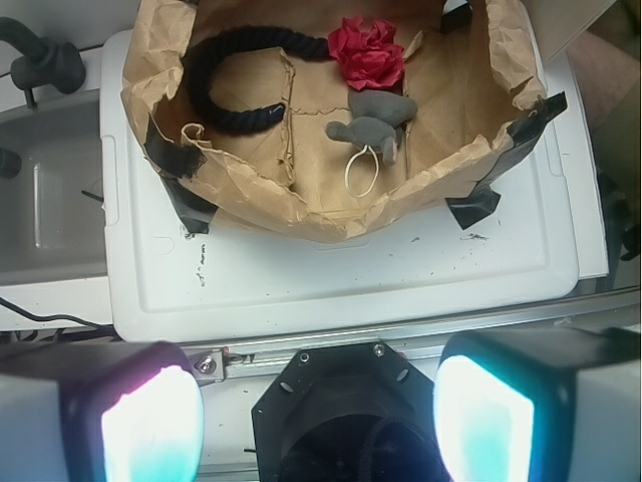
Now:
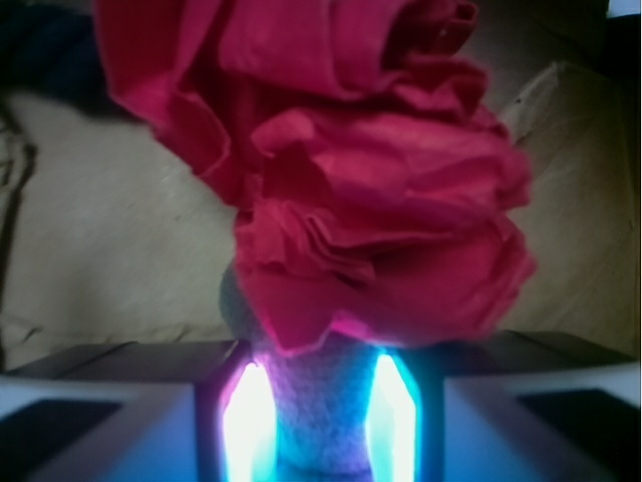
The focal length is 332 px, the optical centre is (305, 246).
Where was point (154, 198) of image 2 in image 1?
[325, 78]
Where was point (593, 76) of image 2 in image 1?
[439, 34]
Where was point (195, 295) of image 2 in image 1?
[337, 100]
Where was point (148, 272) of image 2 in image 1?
[326, 95]
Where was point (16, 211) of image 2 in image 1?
[291, 84]
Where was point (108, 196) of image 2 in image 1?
[314, 79]
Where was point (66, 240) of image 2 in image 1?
[305, 90]
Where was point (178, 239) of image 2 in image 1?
[332, 87]
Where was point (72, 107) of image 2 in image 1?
[302, 59]
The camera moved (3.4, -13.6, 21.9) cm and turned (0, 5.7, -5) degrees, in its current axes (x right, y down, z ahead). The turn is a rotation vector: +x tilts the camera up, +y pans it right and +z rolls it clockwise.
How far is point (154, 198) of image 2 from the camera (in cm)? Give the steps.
Same point in image 1: (325, 78)
Lens distortion: small
With the camera's turn undone = (325, 78) rotated by (0, -5.7, 5) degrees = (307, 79)
Shift in x = 307 - 154 = 153 px
Pixels from centre = 307 - 305 = 2 px
Depth = (focal length · move right - pixels from centre · move ahead) / shift = (332 · 3.4 - 2 · 21.9) / 153 = (1128.8 - 43.8) / 153 = 1085 / 153 = 7.1 cm
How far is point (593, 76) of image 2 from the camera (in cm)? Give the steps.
Same point in image 1: (439, 34)
Lens distortion: too large to triangulate
Estimated depth ≈ 7.5 cm
